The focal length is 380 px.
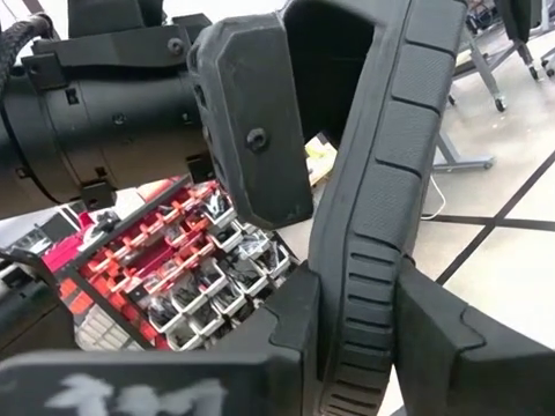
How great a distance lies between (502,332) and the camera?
0.195 feet

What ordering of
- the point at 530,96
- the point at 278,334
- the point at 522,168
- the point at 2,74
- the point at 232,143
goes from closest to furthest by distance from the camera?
the point at 278,334
the point at 232,143
the point at 2,74
the point at 522,168
the point at 530,96

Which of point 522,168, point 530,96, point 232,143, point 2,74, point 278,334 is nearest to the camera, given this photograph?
point 278,334

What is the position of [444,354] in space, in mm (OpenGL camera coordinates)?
(28, -25, -60)

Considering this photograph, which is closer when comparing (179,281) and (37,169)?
(37,169)

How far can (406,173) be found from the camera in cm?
8.8

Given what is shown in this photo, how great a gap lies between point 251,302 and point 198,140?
82.18 inches

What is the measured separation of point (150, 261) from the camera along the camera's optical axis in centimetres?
212.1

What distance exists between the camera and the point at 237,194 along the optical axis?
97 mm

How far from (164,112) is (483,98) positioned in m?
4.554

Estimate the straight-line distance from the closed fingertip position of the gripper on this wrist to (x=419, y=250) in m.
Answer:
2.405

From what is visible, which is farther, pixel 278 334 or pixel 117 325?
pixel 117 325

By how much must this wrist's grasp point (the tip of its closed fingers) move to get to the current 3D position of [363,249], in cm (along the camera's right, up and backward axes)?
(-0.1, 0.9, 2.0)

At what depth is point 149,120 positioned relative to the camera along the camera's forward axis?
0.140 metres

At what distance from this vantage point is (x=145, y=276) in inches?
83.82

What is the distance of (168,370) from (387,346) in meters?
0.064

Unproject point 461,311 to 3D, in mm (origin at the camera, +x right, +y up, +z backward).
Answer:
(35, -20, -68)

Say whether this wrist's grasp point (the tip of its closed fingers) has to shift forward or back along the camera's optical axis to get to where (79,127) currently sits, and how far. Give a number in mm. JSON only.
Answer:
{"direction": "forward", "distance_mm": 29}

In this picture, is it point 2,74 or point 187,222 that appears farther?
point 187,222

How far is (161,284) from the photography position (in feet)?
6.888

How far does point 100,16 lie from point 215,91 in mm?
84

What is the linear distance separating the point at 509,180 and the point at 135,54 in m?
2.672

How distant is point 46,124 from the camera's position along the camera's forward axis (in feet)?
0.445

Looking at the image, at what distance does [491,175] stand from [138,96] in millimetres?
2835

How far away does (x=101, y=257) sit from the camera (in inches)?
82.47

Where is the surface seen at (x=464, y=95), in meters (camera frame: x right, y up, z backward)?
(2.311, 1.397, -4.420)

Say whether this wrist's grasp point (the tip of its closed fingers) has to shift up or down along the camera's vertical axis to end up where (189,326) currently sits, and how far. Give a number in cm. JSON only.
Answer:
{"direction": "down", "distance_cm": 63.7}
